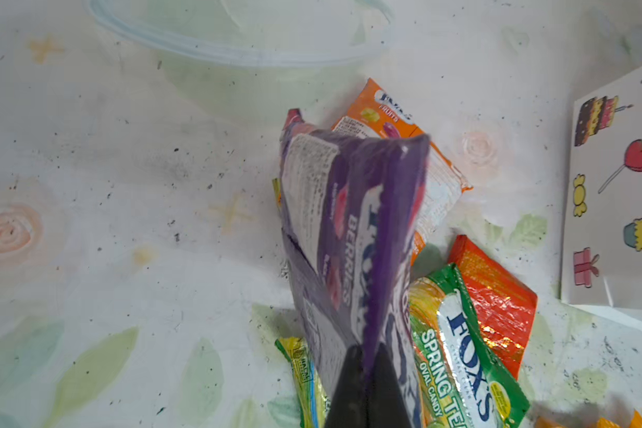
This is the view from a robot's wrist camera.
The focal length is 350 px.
To shift the view from the small red-orange foil packet at pixel (497, 298) toward the crinkly purple packet at pixel (356, 233), should the camera pan left or right?
left

Answer false or true: in the wrist camera view, the gripper is to the right of the small red-orange foil packet at pixel (497, 298).
false

If the photo were read like a map with north at the top, which of the crinkly purple packet at pixel (356, 233) or the small red-orange foil packet at pixel (497, 298) would be further north?
the crinkly purple packet

A caption banner slides in from one edge of the photo. From which edge, top or bottom, must it come to cover the crinkly purple packet at pixel (356, 233) before the small red-orange foil packet at pixel (497, 298)?
top

With only the camera's flash lighting them and equally reflective surfaces, which should I tell someone will look dimmer, the small red-orange foil packet at pixel (497, 298) or the crinkly purple packet at pixel (356, 233)?
the small red-orange foil packet

